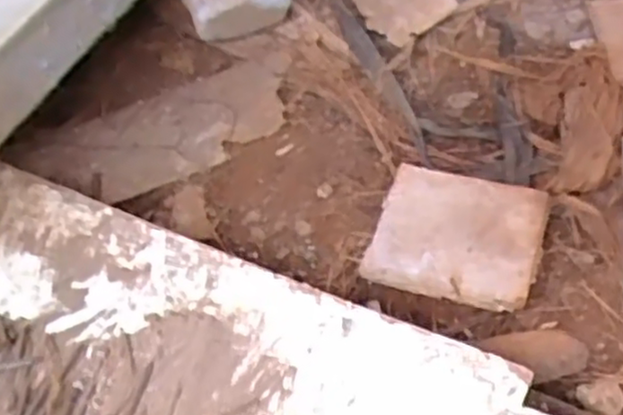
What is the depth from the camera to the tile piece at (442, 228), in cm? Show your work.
Edge pixels: (377, 221), (541, 258)
Physical size across the view ≈ 11.1 cm
Apparent size = sqrt((541 - 377)^2 + (258 - 221)^2) = 168 px
Focal length ≈ 720 px
Distance = focal length * physical size / apparent size = 720 * 11.1 / 168 = 47.6 cm
